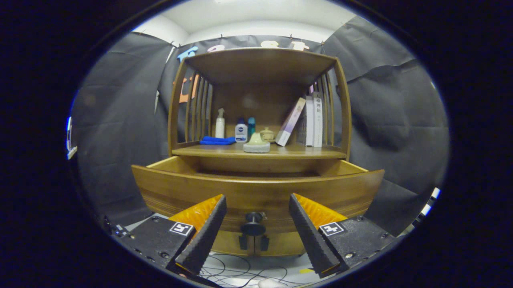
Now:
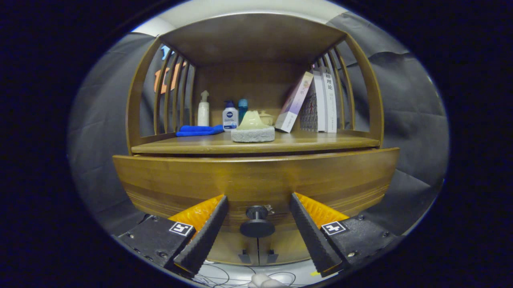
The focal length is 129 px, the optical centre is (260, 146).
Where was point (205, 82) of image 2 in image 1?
[222, 99]
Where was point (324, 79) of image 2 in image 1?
[314, 103]
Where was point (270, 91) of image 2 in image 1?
[274, 110]
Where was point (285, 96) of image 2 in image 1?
[284, 115]
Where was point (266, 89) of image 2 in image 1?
[270, 109]
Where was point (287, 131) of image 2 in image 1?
[283, 145]
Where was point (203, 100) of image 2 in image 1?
[220, 116]
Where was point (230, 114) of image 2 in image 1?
[241, 129]
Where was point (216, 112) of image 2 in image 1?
[230, 126]
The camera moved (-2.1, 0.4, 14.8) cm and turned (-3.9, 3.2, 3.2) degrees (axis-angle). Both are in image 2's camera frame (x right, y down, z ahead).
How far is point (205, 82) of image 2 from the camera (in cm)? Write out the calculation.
Same point in image 1: (222, 99)
Lens distortion: too large to triangulate
Depth ~ 47.3 cm
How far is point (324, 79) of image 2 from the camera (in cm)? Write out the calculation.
Same point in image 1: (314, 103)
Lens distortion: too large to triangulate
Depth ~ 33.1 cm
